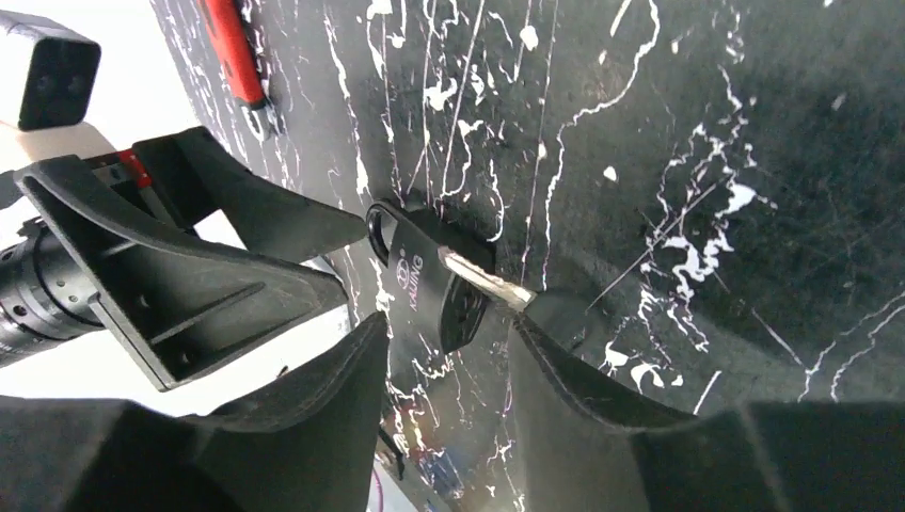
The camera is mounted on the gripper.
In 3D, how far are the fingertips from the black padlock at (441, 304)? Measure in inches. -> 2.2 inches
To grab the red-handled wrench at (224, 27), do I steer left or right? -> left
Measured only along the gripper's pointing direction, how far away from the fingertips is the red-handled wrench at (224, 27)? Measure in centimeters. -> 23.5 centimeters
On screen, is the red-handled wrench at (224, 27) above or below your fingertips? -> above
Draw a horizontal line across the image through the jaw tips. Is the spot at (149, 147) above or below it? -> above
